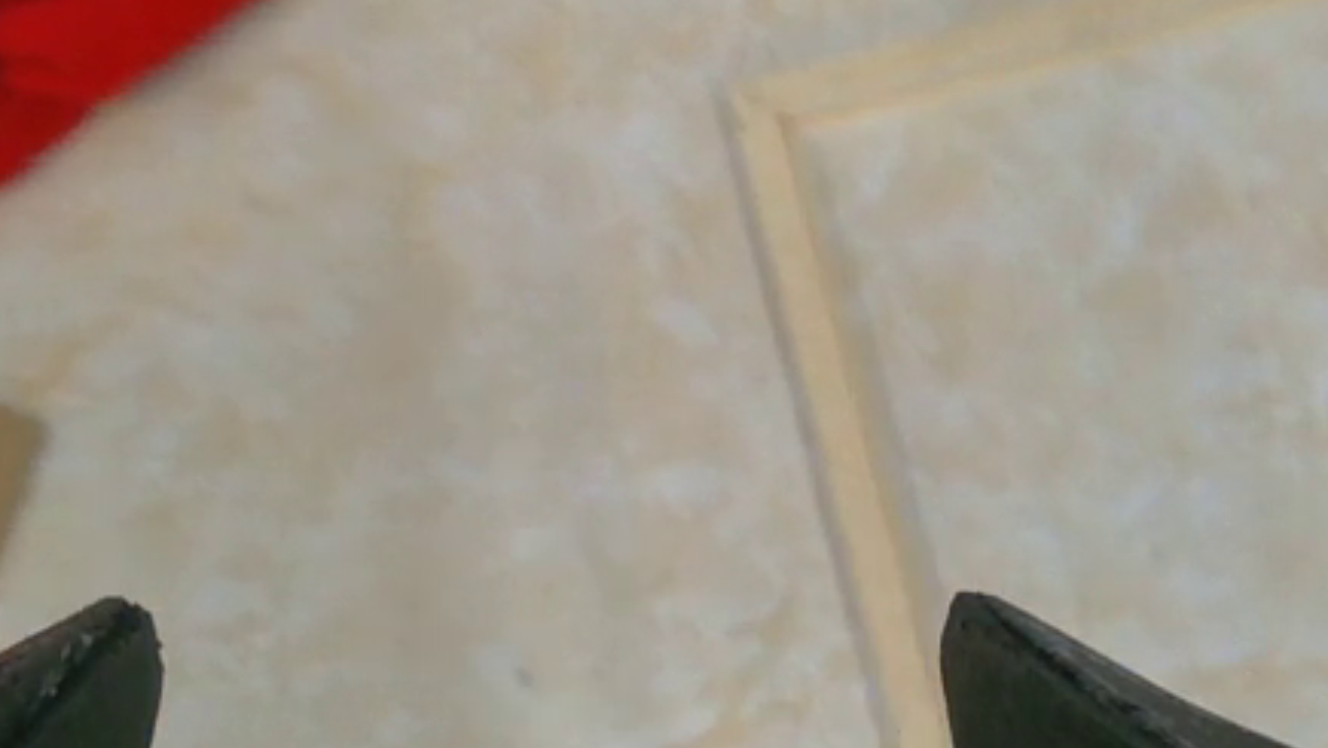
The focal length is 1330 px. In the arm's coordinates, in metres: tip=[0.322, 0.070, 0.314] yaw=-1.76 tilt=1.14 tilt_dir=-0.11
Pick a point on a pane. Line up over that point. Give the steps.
Pane: at (1298, 444)
Where the gripper would land: (725, 741)
Offset right in the picture ≈ 0.188 m
Offset up in the picture ≈ 0.092 m
Picture right, in the arm's axes = (cos(yaw), sin(yaw)) = (cos(-1.76), sin(-1.76)) = (-0.188, -0.982)
Picture up, in the arm's axes = (-sin(yaw), cos(yaw)) = (0.982, -0.188)
Move = offset right × picture right + offset up × picture up = 0.188 × (-0.188, -0.982) + 0.092 × (0.982, -0.188) = (0.055, -0.202) m
Goal = tip + move = (0.322, 0.070) + (0.055, -0.202) = (0.377, -0.132) m
Length of the move = √(0.055² + (-0.202)²) = 0.209 m
Already lined up (within 0.02 m)? 0.209 ≥ 0.02, so no
